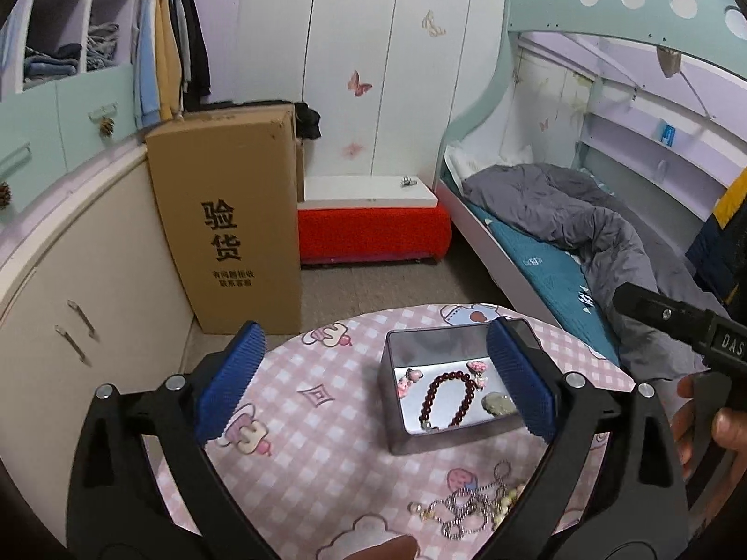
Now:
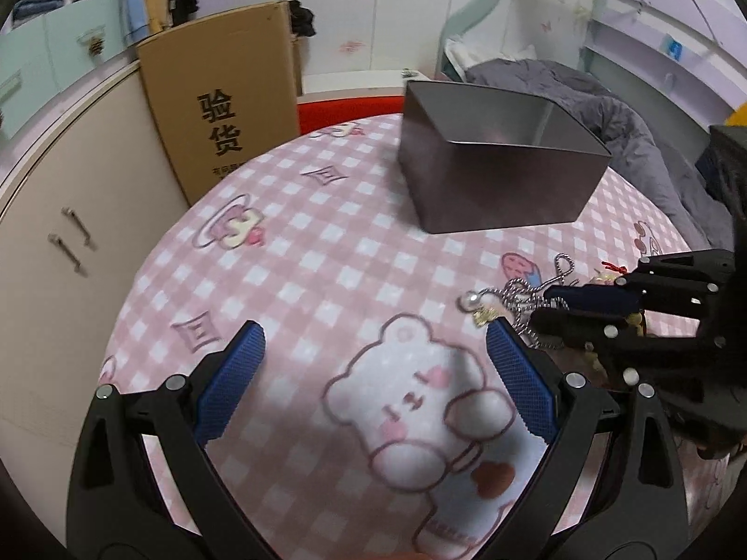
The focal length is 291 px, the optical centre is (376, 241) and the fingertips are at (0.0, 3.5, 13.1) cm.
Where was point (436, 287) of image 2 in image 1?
[394, 498]
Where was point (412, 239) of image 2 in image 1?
[381, 462]
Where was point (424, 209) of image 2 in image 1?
[393, 437]
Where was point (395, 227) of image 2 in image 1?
[369, 451]
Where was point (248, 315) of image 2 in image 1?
[264, 506]
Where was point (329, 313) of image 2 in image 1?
[320, 510]
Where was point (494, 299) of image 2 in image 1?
[436, 505]
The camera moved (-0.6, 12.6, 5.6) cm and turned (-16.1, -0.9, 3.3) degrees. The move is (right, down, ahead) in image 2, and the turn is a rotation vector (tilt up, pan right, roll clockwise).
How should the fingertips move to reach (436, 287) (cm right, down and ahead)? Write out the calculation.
Same point in image 1: (394, 498)
Lens distortion: too large to triangulate
Depth ≈ 15.9 cm
Right of the camera = (x - centre x) · depth / focal length = (436 - 376) · 15.9 / 291 = 3.3 cm
Down from the camera = (y - centre y) · depth / focal length = (287 - 241) · 15.9 / 291 = 2.5 cm
From the fingertips = (right, down, depth) - fingertips = (3.3, 2.5, 15.9) - (0.0, 3.5, 13.1) = (3.3, -1.0, 2.8) cm
Between the fingers? no
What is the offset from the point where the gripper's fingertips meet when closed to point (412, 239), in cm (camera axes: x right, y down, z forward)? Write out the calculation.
Same point in image 1: (381, 462)
Lens distortion: too large to triangulate
Depth ≈ 18.1 cm
Right of the camera = (x - centre x) · depth / focal length = (412 - 376) · 18.1 / 291 = 2.2 cm
Down from the camera = (y - centre y) · depth / focal length = (239 - 241) · 18.1 / 291 = -0.1 cm
From the fingertips = (right, down, depth) - fingertips = (2.2, -0.1, 18.1) - (0.0, 3.5, 13.1) = (2.2, -3.6, 5.0) cm
Between the fingers? no
